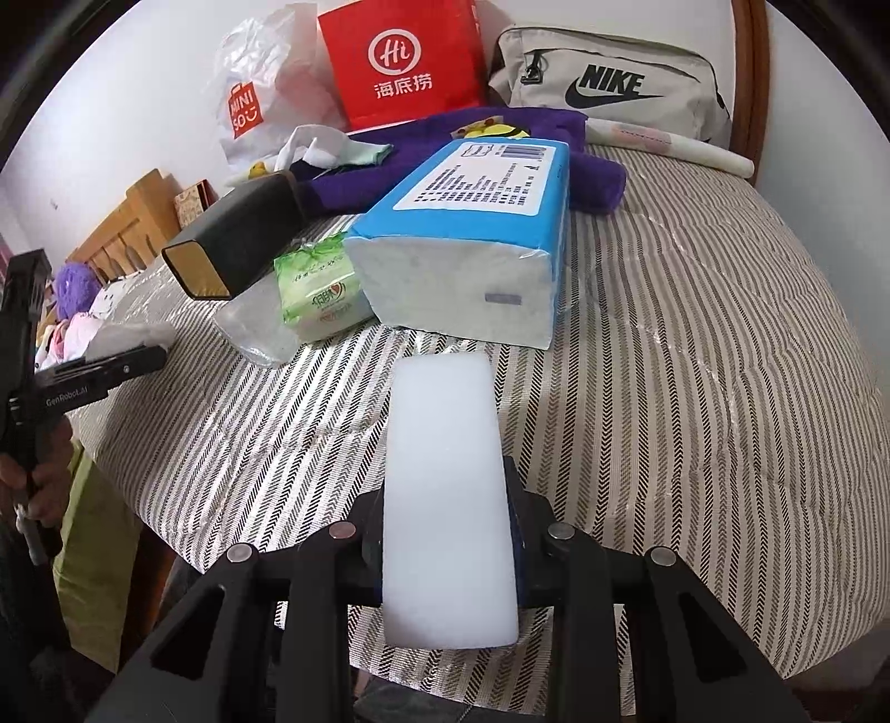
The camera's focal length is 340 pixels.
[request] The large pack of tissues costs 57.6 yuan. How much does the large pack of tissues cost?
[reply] The large pack of tissues costs 57.6 yuan.
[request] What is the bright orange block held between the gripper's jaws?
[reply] The block held between the gripper's jaws is white, not orange.
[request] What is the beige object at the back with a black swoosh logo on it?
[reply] A Nike bag
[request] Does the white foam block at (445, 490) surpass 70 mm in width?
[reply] No.
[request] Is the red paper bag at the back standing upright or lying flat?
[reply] The red paper bag is standing upright.
